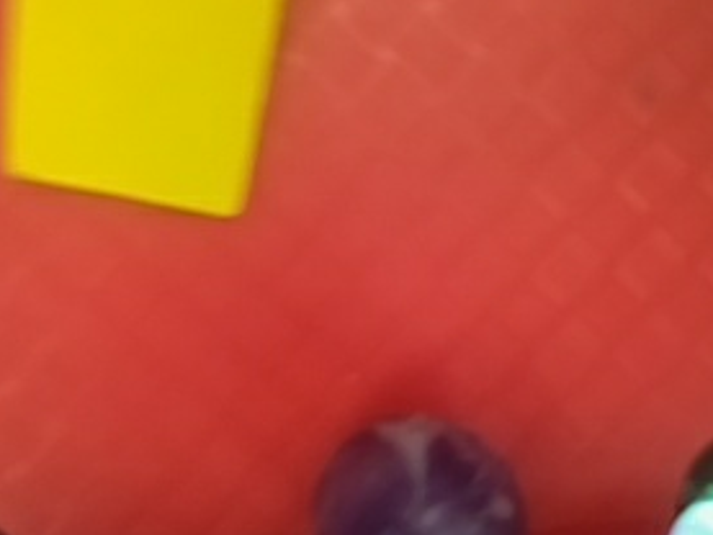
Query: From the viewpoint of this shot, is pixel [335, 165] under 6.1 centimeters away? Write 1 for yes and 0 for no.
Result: 0
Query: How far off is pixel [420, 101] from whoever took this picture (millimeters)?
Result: About 108 millimeters
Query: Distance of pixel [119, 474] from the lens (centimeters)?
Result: About 11.3 centimeters
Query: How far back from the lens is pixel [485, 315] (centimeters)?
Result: About 11.2 centimeters
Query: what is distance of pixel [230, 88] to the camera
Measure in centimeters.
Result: About 10.0 centimeters
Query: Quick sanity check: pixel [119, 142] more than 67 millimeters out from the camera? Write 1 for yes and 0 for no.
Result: 1
